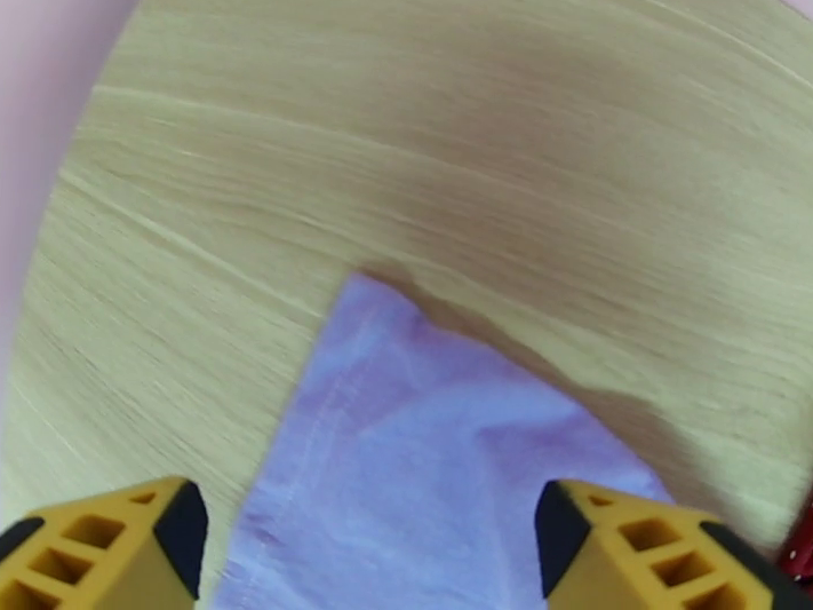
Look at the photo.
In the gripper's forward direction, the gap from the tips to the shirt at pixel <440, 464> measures 4.3 centimeters.
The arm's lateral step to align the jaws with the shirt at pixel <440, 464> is 2.2 centimeters right.
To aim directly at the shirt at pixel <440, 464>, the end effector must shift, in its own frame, down.
